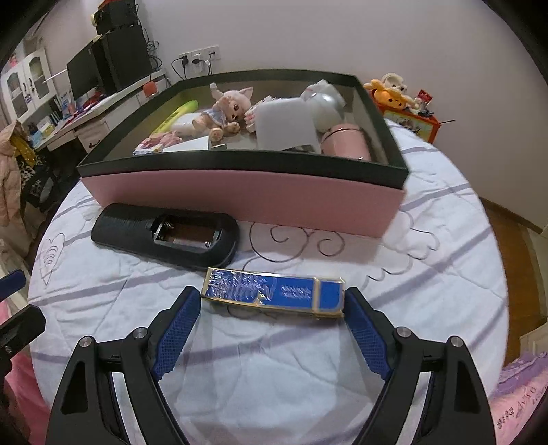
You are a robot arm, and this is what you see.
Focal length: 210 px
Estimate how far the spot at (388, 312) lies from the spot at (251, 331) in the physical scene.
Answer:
8.2 cm
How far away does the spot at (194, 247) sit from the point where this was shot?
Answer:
13.2 cm
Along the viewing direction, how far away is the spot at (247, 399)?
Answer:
8.6 cm
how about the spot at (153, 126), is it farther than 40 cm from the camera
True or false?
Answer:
false
